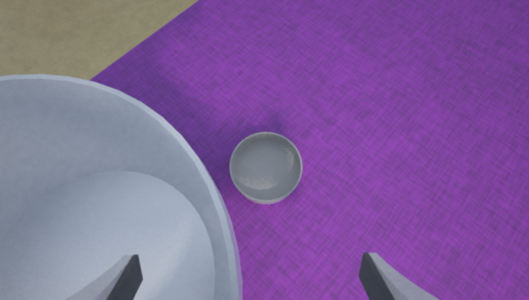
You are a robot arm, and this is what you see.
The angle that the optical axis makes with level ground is 70°.
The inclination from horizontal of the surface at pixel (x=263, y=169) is 0°.
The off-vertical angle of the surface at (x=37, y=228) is 90°.
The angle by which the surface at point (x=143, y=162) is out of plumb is 30°.
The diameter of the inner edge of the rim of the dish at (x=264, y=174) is 5.5 centimeters.
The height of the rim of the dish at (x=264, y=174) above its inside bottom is 1.3 centimeters.
